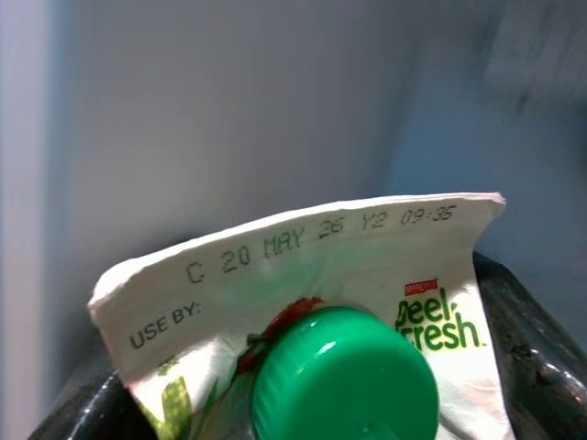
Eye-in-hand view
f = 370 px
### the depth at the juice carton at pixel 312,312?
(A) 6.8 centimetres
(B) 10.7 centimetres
(A)

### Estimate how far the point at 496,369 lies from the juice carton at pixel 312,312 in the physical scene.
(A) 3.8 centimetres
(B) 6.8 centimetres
(A)

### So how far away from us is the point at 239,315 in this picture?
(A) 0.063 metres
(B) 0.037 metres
(A)

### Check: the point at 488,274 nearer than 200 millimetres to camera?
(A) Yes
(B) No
(A)

